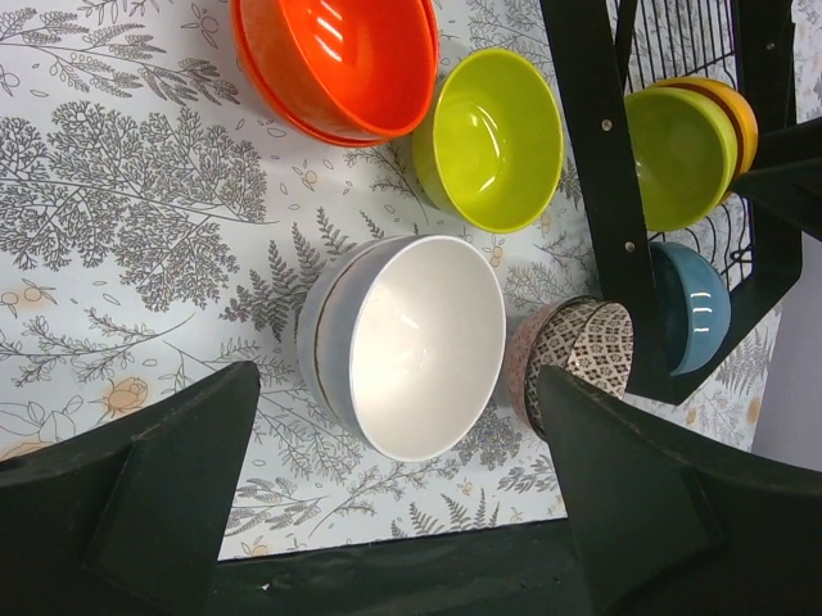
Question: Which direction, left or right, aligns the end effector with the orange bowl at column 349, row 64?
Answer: left

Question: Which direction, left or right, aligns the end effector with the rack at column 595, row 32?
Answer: right

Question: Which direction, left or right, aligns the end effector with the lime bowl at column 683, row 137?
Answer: right

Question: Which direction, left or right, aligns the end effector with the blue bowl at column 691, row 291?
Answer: right

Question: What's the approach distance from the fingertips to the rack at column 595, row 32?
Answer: 27.5 centimetres

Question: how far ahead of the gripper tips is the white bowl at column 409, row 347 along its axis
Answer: 10.1 centimetres

